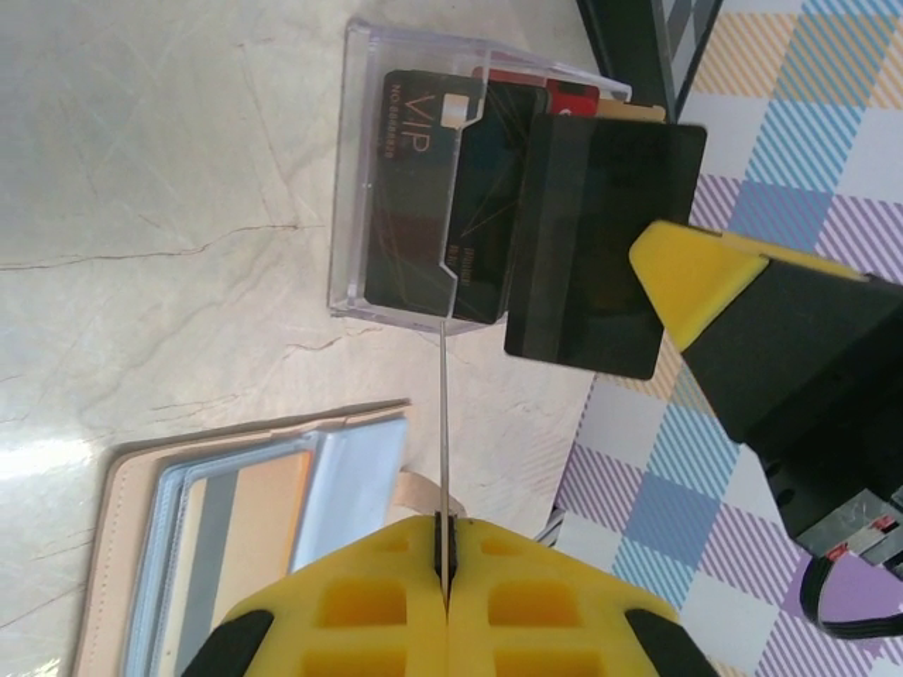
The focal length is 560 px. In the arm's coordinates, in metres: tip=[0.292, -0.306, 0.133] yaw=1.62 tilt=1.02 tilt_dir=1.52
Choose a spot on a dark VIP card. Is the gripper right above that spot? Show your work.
Dark VIP card: at (494, 141)
Going straight down, the gripper lands at: (76, 359)
Offset right in the picture ≈ 0.131 m
Offset up in the picture ≈ 0.037 m
Picture right, in the arm's axes = (cos(yaw), sin(yaw)) = (cos(1.62), sin(1.62)) = (-0.049, 0.999)
Picture up, in the arm's axes = (-sin(yaw), cos(yaw)) = (-0.999, -0.049)
Move = offset right * picture right + offset up * picture up = 0.131 * (-0.049, 0.999) + 0.037 * (-0.999, -0.049) = (-0.043, 0.129) m
New position = tip + move = (0.292, -0.306) + (-0.043, 0.129) = (0.249, -0.177) m
Distance to move = sqrt((-0.043)^2 + 0.129^2) = 0.136 m
Lined up (within 0.02 m)? 0.136 >= 0.02, so no
